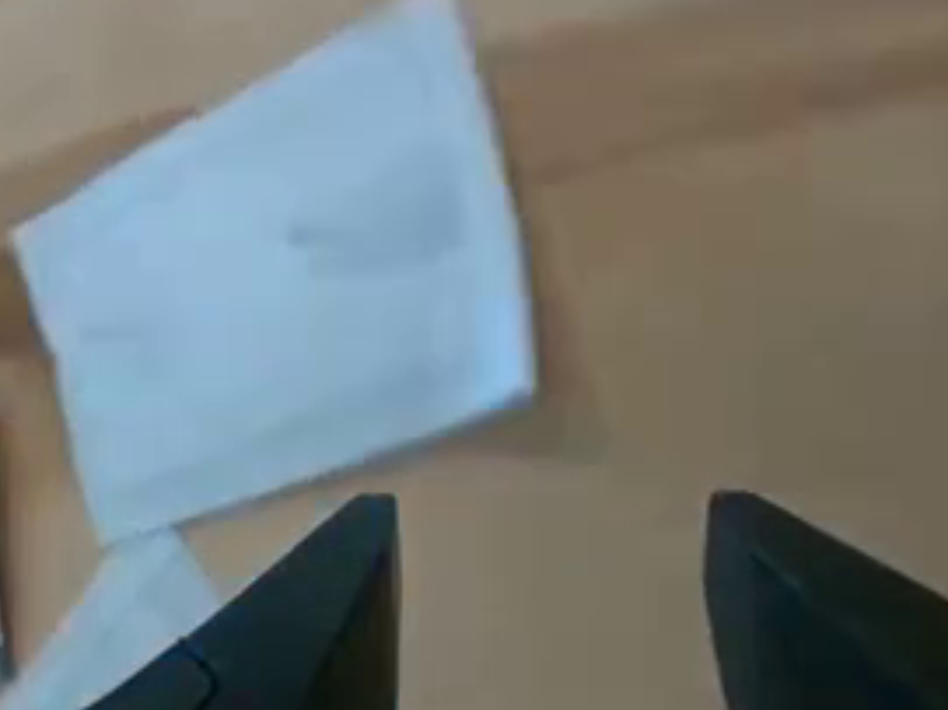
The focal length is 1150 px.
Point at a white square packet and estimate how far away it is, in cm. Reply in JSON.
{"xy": [288, 257], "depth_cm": 14.9}
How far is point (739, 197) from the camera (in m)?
0.118
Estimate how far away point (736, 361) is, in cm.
11.9
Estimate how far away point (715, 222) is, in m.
0.120
